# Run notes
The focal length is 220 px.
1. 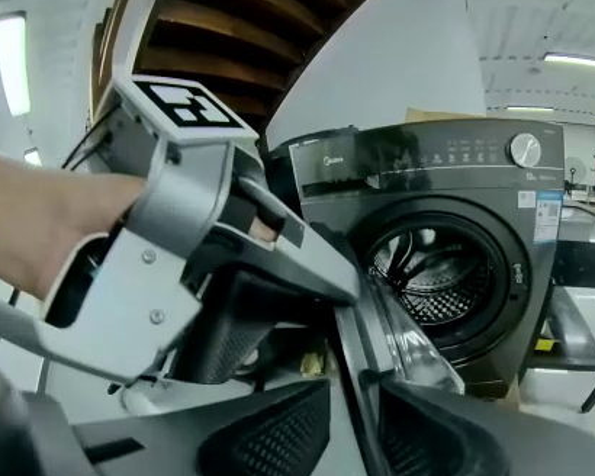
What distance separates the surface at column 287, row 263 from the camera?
114 millimeters.
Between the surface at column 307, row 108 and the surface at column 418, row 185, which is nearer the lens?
The surface at column 418, row 185.
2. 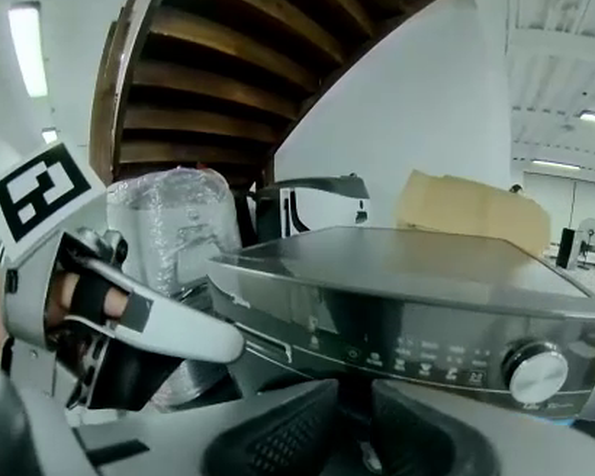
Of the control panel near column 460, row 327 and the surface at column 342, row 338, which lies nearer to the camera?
The control panel near column 460, row 327.
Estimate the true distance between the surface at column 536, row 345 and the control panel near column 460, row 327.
79 millimeters.
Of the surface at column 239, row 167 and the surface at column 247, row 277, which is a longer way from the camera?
The surface at column 239, row 167.
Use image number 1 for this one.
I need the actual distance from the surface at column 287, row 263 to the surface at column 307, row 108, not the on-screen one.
1947 millimeters.
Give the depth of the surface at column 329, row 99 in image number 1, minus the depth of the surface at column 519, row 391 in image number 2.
1511 millimeters.
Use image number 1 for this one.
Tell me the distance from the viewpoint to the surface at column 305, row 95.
1696 millimeters.
